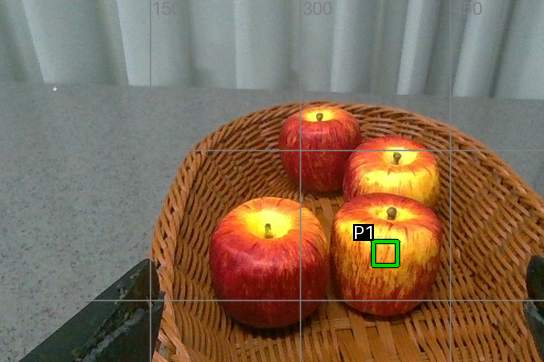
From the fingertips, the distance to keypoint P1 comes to 145mm.
